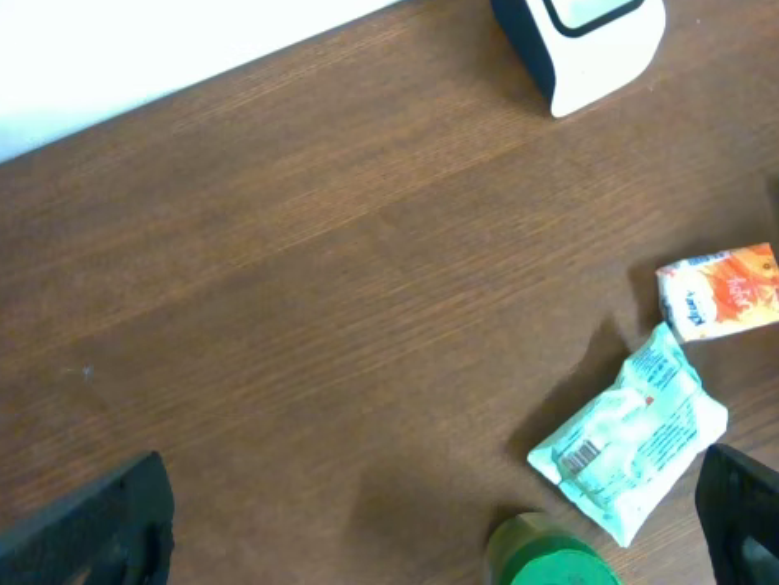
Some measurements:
the packet seen at 618,453 - width (inches):
2.7
longest side of the packet seen at 618,453 (inches):
4.4
